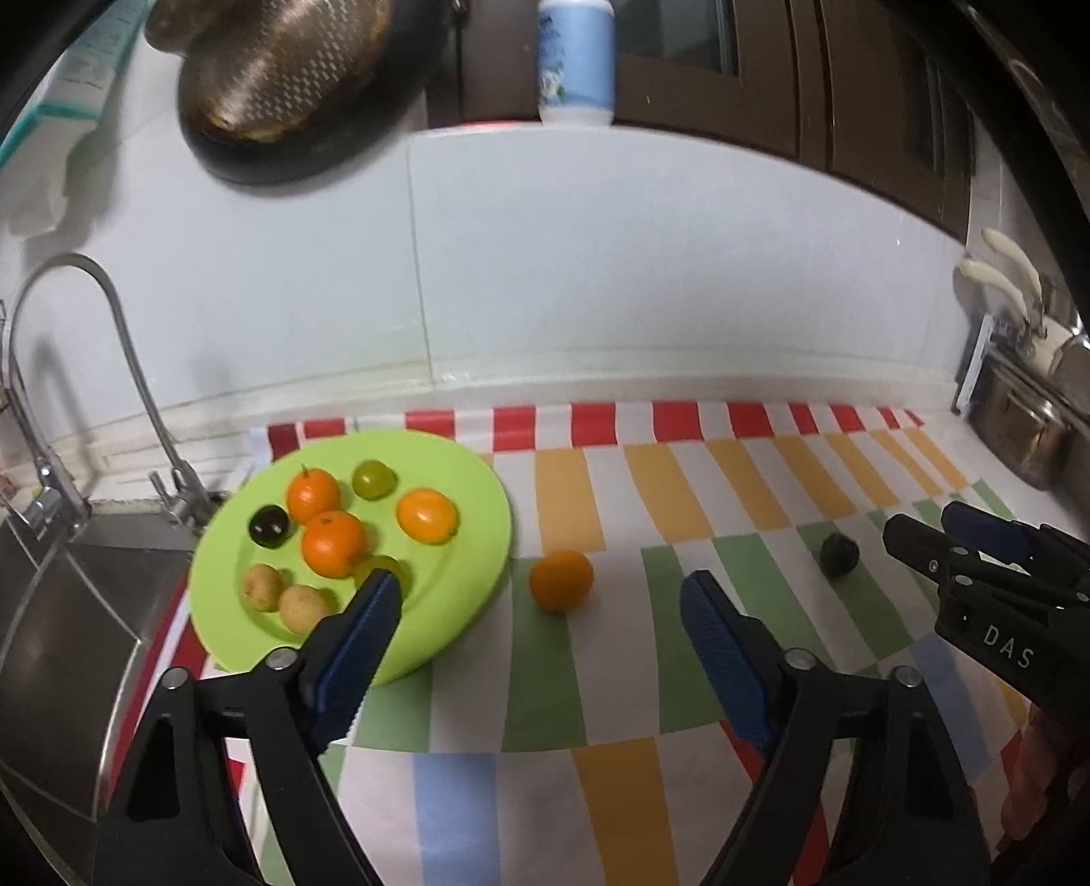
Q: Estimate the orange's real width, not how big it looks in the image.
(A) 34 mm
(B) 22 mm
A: A
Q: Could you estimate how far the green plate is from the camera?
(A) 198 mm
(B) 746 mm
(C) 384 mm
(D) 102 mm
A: A
